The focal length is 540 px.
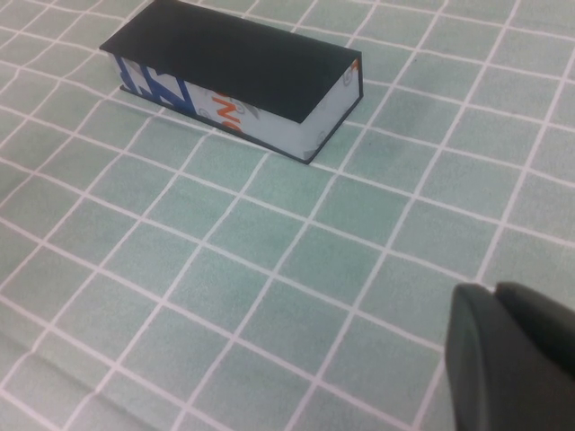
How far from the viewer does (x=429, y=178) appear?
12.76 inches

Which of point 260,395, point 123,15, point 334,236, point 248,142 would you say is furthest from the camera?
point 123,15

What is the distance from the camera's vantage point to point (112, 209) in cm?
35.1

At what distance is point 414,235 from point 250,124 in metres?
0.128

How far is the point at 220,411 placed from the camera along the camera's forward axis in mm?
265

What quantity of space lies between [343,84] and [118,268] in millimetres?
179

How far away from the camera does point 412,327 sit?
10.69 inches

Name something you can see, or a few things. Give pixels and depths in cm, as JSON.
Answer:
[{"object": "case", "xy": [238, 72], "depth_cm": 35.3}]

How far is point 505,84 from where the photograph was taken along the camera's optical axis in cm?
36.2

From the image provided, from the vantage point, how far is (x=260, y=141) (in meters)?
0.360

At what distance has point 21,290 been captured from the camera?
0.327 m

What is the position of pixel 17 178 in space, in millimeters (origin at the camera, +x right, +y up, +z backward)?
(-187, 34, -383)

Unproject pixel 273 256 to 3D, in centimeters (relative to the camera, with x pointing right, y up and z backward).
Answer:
(-0.7, -1.7, -31.0)

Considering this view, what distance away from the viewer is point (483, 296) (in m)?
0.109

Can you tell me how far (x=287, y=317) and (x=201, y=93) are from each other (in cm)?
16.3

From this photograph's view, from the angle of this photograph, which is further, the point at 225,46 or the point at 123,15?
the point at 123,15

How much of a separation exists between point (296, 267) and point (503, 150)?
145 mm
